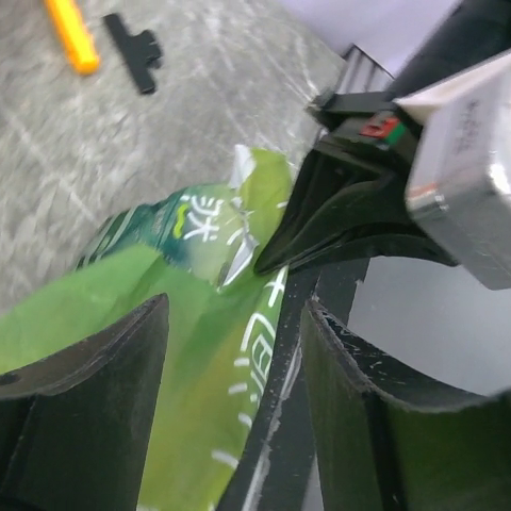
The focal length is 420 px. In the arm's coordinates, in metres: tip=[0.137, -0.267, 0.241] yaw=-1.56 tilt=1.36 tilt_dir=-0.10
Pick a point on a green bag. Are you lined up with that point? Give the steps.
Green bag: at (186, 247)
Going straight down, the gripper lands at: (109, 388)
Offset right in the picture: about 0.011 m
Offset up in the picture: about 0.070 m
Picture right, in the arm's axes = (cos(yaw), sin(yaw)) = (cos(-1.56), sin(-1.56)) = (0.011, -1.000)
Picture up, in the arm's axes = (-sin(yaw), cos(yaw)) = (1.000, 0.011)
Move = offset right * picture right + offset up * picture up = 0.011 * (0.011, -1.000) + 0.070 * (1.000, 0.011) = (0.070, -0.010) m
New position = tip + move = (0.137, -0.267) + (0.070, -0.010) = (0.207, -0.277) m
Length of the move = sqrt(0.070^2 + (-0.010)^2) = 0.071 m
Lined up (within 0.02 m)? 0.071 >= 0.02, so no
